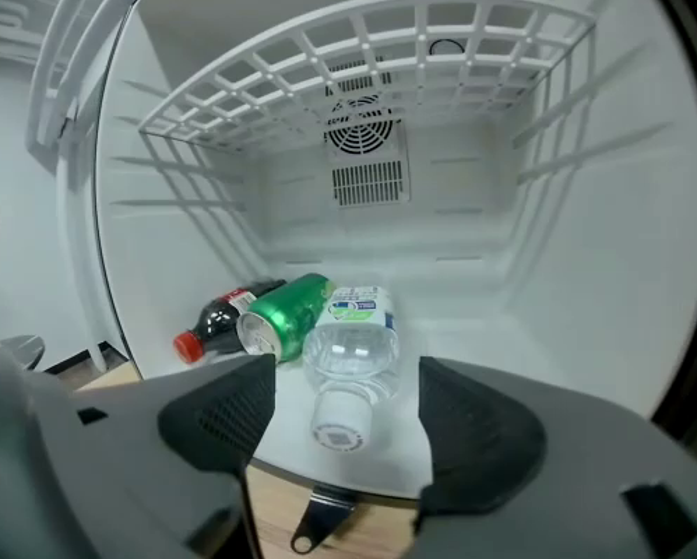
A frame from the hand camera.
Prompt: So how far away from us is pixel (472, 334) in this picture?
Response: I'd say 8 inches.

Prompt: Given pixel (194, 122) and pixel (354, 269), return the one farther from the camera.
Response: Pixel (354, 269), by depth.

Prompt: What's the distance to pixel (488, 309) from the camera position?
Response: The camera is 9 inches from pixel (488, 309).

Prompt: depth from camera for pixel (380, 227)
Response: It's 10 inches away.

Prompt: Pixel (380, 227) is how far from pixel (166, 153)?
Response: Straight line: 10 inches.

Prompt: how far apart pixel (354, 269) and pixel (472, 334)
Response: Around 6 inches.

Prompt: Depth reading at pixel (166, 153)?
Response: Approximately 6 inches.

